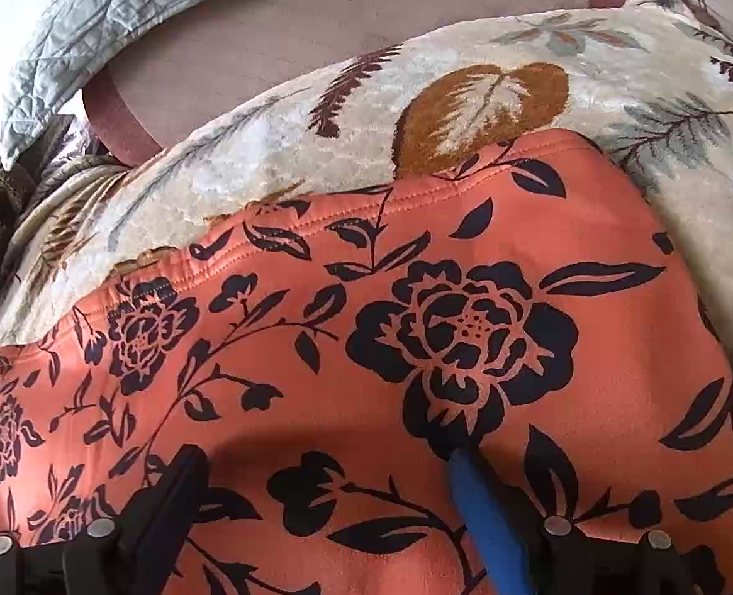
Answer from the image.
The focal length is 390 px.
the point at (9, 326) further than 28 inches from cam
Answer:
no
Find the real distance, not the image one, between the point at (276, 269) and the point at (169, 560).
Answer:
4.9 inches
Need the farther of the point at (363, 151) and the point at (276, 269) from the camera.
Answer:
the point at (363, 151)
